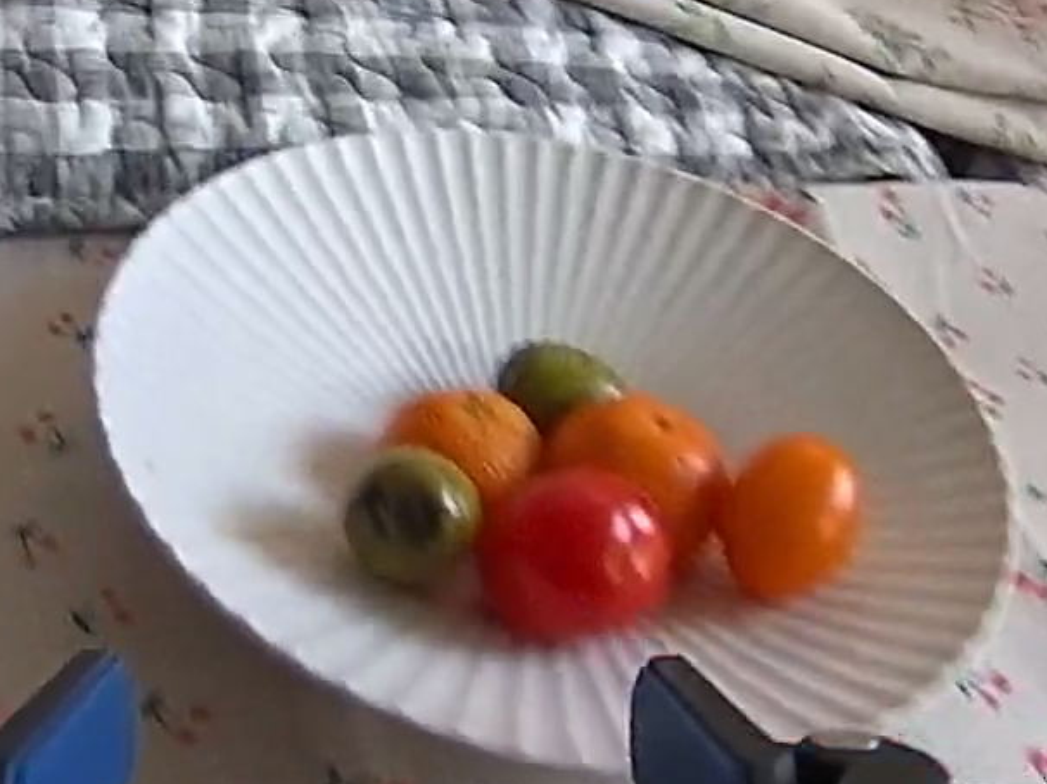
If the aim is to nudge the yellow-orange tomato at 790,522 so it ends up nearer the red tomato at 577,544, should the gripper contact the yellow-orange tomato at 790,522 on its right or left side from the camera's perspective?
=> right
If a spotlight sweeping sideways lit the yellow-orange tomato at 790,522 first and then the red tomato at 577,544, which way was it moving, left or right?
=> left
